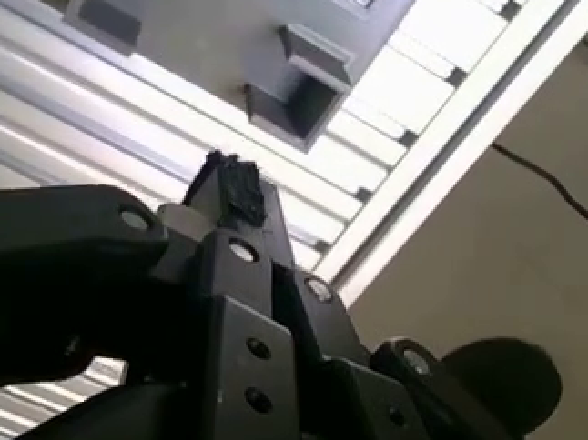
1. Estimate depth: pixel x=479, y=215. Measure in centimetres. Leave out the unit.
135.8
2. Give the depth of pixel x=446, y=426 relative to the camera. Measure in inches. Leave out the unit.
4.2
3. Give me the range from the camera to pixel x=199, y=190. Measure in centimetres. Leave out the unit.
15.4
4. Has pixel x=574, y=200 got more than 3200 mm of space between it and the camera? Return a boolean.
false
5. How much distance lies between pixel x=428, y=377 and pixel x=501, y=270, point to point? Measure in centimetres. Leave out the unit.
137.4
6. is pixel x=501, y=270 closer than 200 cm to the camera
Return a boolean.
true
